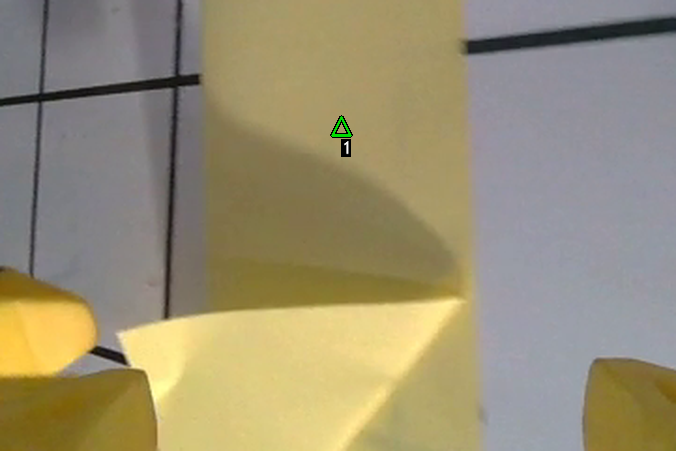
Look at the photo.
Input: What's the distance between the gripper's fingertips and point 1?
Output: Point 1 is 11.9cm away.
